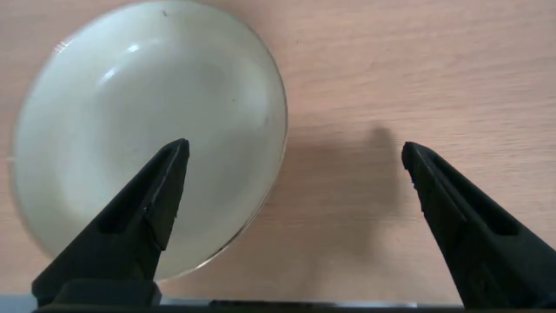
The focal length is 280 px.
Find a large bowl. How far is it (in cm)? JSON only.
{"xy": [162, 75], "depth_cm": 17.8}
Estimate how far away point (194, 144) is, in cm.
17.0
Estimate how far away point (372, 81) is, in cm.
16.8
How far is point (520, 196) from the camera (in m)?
0.14
